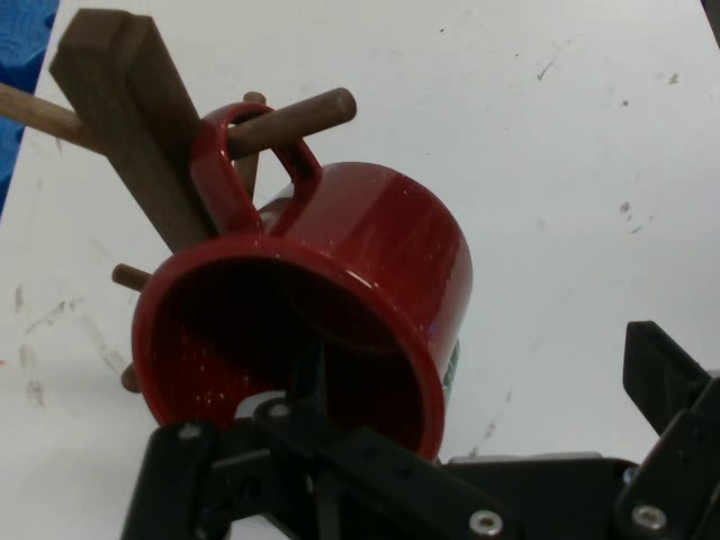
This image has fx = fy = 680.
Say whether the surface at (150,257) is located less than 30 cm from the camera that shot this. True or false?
false
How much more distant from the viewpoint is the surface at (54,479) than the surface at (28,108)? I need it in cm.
The camera's distance to the surface at (54,479) is greater than its distance to the surface at (28,108) by 23.5 cm.
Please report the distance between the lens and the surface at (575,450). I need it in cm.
From where the picture was taken, the surface at (575,450) is about 42.0 cm away.
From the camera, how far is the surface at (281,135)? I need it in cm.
The depth at the surface at (281,135) is 18.9 cm.
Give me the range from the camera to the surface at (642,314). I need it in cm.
In camera coordinates, the surface at (642,314) has a depth of 46.0 cm.
